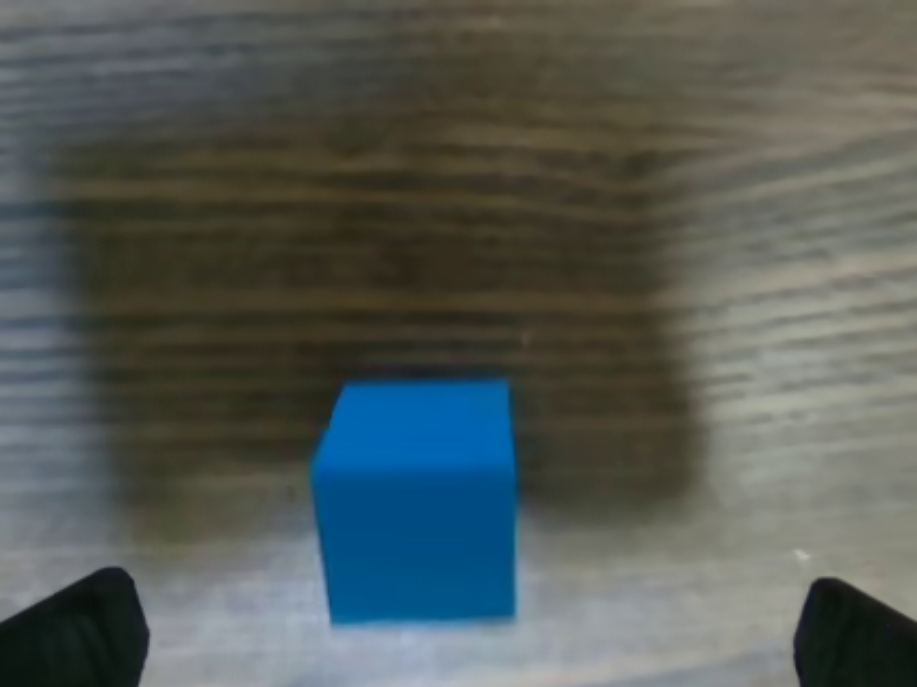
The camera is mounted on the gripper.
How wide do my fingers need to spread to hold the blue cube @ <415, 480>? (in mm) approx. 25 millimeters
distance camera the blue cube @ <415, 480>
(in mm) approx. 88 millimeters
